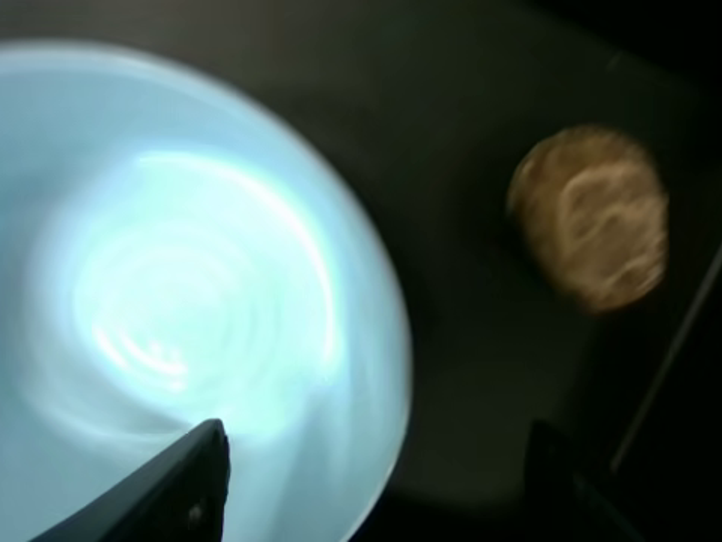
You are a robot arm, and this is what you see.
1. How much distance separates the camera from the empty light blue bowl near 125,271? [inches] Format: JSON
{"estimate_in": 5.3}
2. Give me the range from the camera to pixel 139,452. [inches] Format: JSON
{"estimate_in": 5.6}
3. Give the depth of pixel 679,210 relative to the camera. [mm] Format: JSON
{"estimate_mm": 141}
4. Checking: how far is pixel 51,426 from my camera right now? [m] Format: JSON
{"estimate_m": 0.139}
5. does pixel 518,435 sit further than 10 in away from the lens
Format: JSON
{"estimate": false}
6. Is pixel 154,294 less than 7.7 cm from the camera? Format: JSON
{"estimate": false}
